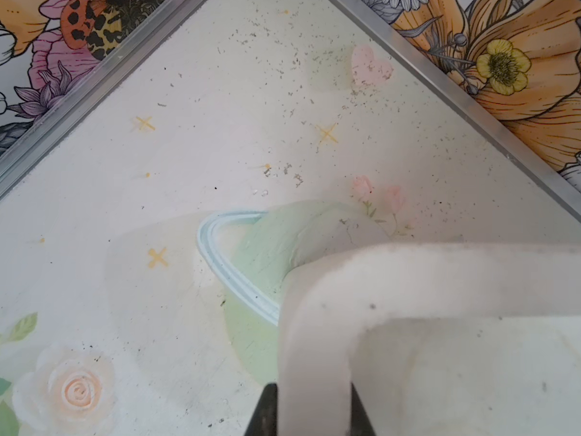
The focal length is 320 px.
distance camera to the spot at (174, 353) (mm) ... 324
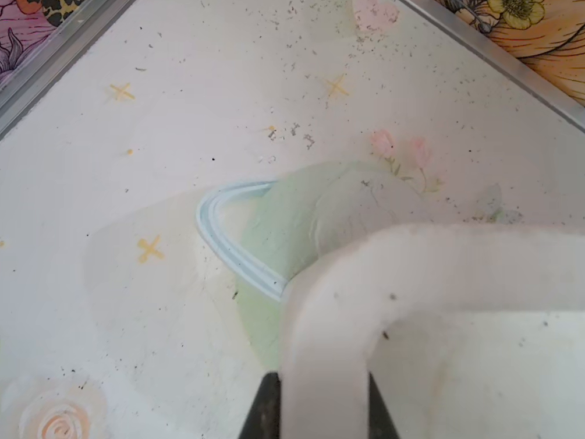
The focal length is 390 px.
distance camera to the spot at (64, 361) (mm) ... 324
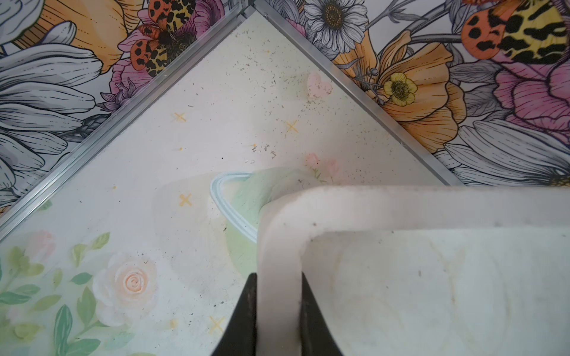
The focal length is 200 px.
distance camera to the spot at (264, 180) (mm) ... 342
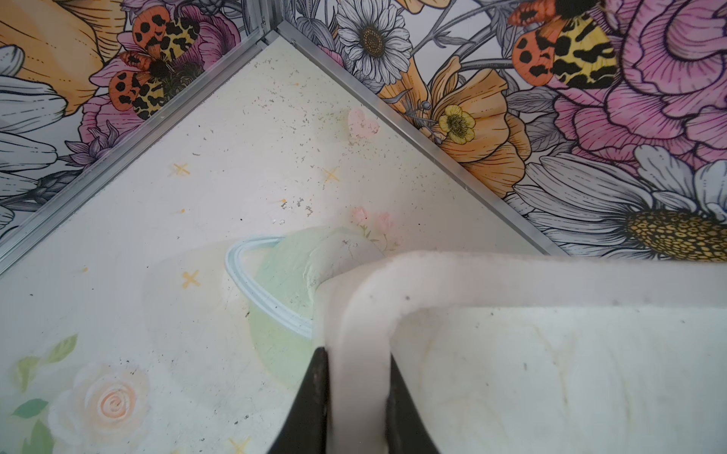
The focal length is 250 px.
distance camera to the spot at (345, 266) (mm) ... 338
